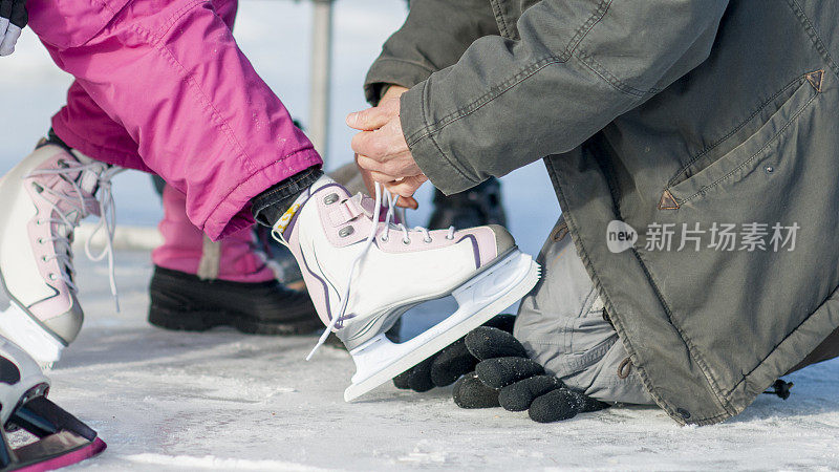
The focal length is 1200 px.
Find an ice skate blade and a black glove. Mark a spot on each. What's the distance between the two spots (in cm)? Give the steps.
Ice skate blade: at (447, 330), depth ≈ 111.7 cm
Black glove: at (515, 381), depth ≈ 113.6 cm
Difference across the image ≈ 8.1 cm
Depth difference = 113.6 - 111.7 = 1.9 cm
Total distance = sqrt(difference across the image^2 + depth difference^2) = sqrt(8.1^2 + 1.9^2) = 8.3 cm
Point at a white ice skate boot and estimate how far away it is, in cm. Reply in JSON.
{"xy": [395, 277], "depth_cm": 112.1}
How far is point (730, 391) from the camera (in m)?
1.090
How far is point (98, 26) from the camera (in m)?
1.089
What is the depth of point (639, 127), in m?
1.095
